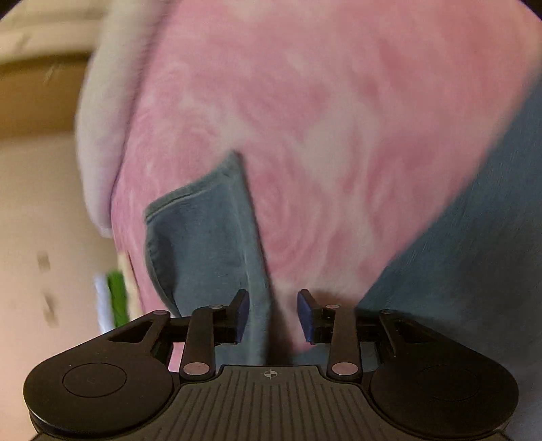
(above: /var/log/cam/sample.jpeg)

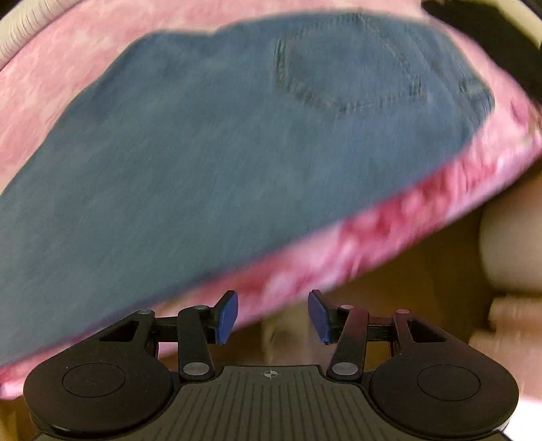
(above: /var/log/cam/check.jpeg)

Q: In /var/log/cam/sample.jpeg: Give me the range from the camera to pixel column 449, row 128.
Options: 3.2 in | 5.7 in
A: 3.2 in
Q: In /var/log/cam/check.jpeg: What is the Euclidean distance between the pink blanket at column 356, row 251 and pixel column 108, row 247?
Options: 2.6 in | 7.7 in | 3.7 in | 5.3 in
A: 7.7 in
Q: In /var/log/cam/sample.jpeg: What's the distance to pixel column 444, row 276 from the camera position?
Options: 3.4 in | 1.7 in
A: 3.4 in
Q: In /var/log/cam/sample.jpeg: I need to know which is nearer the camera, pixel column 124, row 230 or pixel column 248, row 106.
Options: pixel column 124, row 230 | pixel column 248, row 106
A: pixel column 248, row 106
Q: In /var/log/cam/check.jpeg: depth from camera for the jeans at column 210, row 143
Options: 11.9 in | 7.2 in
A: 7.2 in
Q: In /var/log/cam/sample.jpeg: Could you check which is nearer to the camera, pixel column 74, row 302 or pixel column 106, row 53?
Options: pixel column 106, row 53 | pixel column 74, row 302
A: pixel column 106, row 53
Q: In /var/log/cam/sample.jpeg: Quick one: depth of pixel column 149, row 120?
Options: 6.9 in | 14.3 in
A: 14.3 in
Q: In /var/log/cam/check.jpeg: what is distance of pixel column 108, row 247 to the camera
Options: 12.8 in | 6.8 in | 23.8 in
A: 6.8 in
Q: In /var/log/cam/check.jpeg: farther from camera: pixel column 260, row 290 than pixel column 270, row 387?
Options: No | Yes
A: Yes
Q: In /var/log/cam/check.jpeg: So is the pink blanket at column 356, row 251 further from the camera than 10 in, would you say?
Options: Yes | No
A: No
